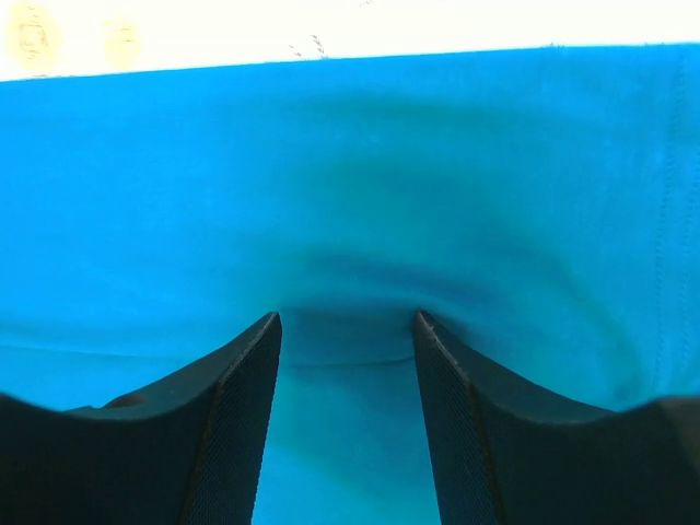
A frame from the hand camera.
farther from camera (point (x=254, y=452) vs point (x=581, y=399)) ... Point (x=581, y=399)
camera range to point (x=289, y=409) ... 6.8 inches
point (x=493, y=191) depth estimate ... 5.5 inches
